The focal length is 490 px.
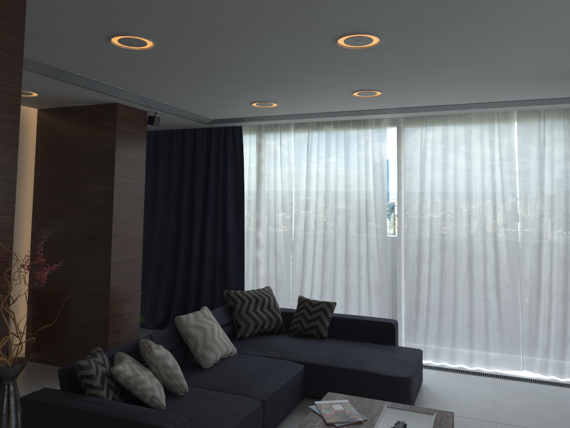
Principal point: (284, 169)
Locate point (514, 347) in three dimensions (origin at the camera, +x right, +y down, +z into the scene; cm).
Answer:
(222, 172, 477)

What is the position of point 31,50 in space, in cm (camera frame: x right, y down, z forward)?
(-163, -77, 315)

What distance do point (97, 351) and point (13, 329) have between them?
252 cm

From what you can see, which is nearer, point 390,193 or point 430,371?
point 430,371

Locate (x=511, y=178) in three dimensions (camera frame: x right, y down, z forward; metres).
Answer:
(2.25, 0.08, 4.87)

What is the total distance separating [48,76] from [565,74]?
3842 millimetres

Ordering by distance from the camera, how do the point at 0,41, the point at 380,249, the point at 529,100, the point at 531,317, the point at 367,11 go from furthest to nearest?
1. the point at 380,249
2. the point at 531,317
3. the point at 529,100
4. the point at 367,11
5. the point at 0,41

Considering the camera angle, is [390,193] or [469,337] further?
[390,193]

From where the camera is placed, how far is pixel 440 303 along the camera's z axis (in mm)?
5023

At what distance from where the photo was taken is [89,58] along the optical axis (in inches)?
130

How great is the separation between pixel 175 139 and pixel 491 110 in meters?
3.79

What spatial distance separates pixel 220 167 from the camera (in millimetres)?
6104

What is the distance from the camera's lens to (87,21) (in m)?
2.64

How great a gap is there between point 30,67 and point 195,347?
7.93 ft

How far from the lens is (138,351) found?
350cm

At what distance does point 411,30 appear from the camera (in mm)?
2709

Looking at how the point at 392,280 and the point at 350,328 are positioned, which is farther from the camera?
the point at 392,280

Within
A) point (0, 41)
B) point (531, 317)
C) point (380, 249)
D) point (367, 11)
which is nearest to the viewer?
point (0, 41)

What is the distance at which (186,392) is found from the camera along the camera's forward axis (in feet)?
10.7

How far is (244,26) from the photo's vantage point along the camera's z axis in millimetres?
2679

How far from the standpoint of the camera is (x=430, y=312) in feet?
16.7

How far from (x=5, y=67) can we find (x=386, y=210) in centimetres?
433

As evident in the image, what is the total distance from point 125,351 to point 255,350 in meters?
1.32
